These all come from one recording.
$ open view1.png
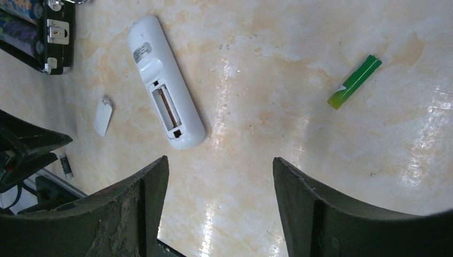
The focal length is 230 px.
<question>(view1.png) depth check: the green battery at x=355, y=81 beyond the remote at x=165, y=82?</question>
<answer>No.</answer>
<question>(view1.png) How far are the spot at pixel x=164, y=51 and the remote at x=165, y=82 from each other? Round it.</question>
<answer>0.03 metres.</answer>
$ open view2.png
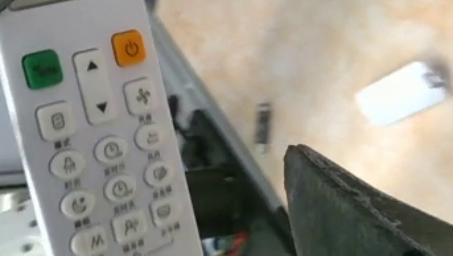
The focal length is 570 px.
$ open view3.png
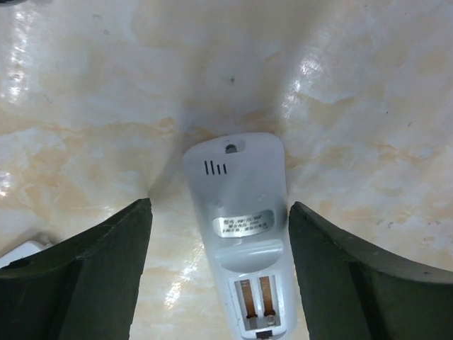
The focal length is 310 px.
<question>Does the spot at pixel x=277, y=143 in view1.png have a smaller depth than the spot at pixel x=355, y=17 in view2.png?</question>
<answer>Yes.</answer>
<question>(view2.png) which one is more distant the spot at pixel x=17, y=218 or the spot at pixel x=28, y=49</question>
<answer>The spot at pixel x=17, y=218.</answer>
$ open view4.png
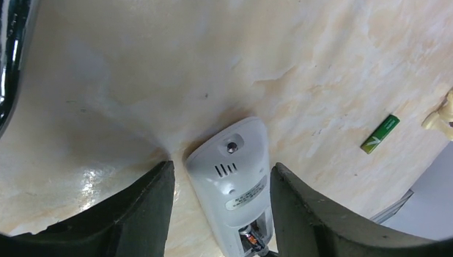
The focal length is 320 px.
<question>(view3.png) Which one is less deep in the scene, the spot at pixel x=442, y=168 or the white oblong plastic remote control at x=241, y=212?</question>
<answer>The white oblong plastic remote control at x=241, y=212.</answer>
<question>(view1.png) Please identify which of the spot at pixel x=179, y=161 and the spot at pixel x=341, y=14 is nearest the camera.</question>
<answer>The spot at pixel x=341, y=14.</answer>
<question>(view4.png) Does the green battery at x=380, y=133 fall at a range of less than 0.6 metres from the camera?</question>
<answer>Yes.</answer>
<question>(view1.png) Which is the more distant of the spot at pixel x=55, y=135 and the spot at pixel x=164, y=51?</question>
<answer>The spot at pixel x=55, y=135.</answer>
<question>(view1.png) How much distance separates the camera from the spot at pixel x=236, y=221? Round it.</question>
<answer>0.25 metres.</answer>
